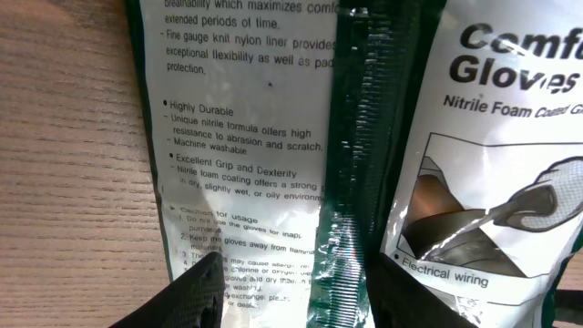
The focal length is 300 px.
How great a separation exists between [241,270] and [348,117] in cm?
5.8

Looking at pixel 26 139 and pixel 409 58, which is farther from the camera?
pixel 26 139

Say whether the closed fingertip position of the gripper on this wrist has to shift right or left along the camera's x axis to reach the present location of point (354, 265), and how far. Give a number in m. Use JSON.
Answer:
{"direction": "right", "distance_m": 0.020}

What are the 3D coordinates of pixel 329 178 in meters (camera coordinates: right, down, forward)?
(0.010, 0.004, 0.082)

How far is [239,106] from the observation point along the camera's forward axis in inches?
2.97

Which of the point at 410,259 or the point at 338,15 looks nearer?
the point at 338,15

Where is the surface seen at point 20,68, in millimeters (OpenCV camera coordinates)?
(-77, -27, 83)

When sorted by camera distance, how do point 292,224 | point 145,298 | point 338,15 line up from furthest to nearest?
point 145,298 → point 292,224 → point 338,15

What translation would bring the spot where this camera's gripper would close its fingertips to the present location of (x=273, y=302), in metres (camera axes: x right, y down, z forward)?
(-0.006, 0.012, 0.003)

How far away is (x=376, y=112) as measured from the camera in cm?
7.5

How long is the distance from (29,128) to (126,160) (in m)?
0.028

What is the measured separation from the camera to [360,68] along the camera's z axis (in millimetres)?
71

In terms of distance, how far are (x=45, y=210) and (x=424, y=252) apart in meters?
0.126

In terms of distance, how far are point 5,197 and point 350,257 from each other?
0.115 metres

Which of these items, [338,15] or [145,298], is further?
[145,298]

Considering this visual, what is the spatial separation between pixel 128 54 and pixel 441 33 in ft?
0.274

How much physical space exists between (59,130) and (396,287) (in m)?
0.108

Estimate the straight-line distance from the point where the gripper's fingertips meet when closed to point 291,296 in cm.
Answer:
1.0

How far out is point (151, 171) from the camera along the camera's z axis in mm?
94

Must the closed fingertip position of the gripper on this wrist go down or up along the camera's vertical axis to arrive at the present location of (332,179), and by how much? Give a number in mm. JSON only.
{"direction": "up", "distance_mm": 29}

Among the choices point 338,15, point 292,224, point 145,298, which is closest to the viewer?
point 338,15

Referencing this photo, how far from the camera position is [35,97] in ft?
0.284

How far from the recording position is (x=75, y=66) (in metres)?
0.085

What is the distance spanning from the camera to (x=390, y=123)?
7.6cm

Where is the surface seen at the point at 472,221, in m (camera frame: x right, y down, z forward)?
(0.049, 0.016, 0.080)

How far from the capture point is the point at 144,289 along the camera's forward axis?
12.5 centimetres

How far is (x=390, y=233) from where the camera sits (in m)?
0.087
